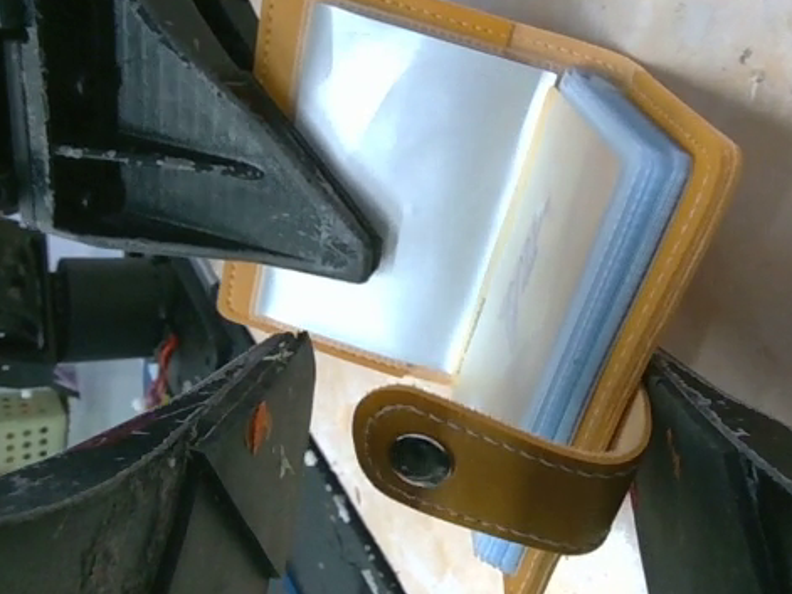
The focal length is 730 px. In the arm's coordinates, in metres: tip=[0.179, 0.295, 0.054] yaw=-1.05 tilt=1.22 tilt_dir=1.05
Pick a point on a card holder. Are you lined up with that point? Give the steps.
Card holder: pixel (528, 488)
Where the gripper would land, going straight down: (507, 347)
Offset right in the picture ≈ 0.039 m
Offset up in the picture ≈ -0.019 m
Picture right, in the arm's axes = (cos(yaw), sin(yaw)) = (cos(-1.05), sin(-1.05)) = (0.498, -0.867)
Picture up, in the arm's axes = (-sin(yaw), cos(yaw)) = (0.867, 0.498)
Move = offset right × picture right + offset up × picture up = 0.039 × (0.498, -0.867) + (-0.019) × (0.867, 0.498) = (0.003, -0.043) m
New position = tip + move = (0.179, 0.295) + (0.003, -0.043) = (0.182, 0.252) m
Length of the move = √(0.003² + (-0.043)²) = 0.043 m
Lined up (within 0.02 m)? 0.043 ≥ 0.02, so no
